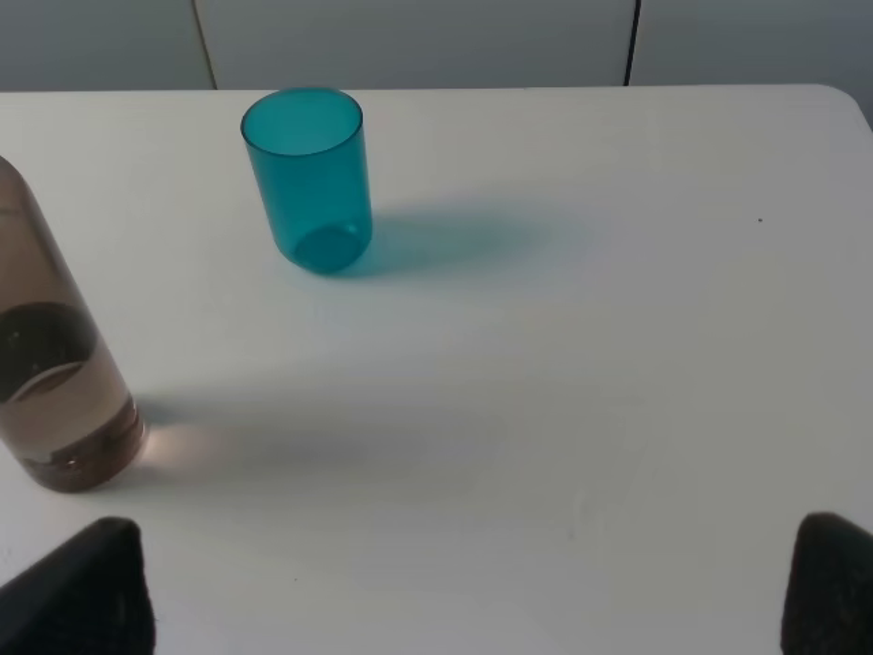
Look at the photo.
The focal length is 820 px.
Lengthwise, the teal cup comes in at around 11.3 centimetres.
Side to side, the width of the teal cup is about 6.3 centimetres.
The teal cup has a depth from the camera of 47.3 centimetres.
